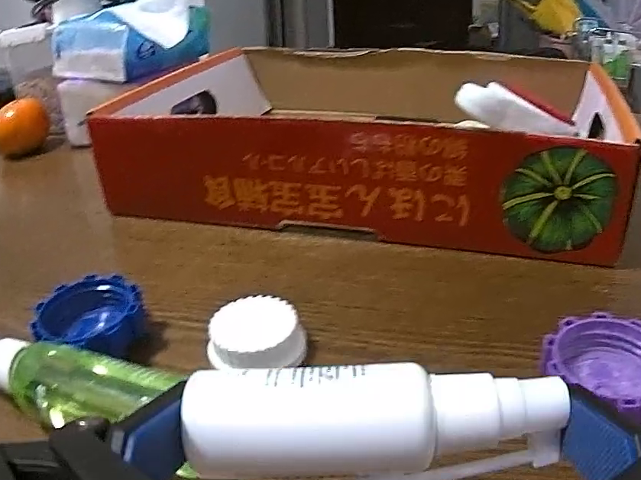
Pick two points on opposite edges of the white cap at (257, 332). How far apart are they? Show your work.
Actual size ≈ 3.9 cm
Endpoints: (207, 335), (304, 330)
Apparent size = √((304 − 207)² + (335 − 330)²) = 97 px
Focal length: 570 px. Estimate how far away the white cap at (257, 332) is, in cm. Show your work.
Distance from the camera = focal length × actual size ÷ apparent size = 570 × 3.9 ÷ 97 = 22.9 cm
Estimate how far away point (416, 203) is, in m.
0.29
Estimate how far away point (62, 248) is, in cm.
31.7
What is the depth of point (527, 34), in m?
2.71
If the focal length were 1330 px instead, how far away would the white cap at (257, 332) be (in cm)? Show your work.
Distance from the camera = focal length × actual size ÷ apparent size = 1330 × 3.9 ÷ 97 = 53.5 cm
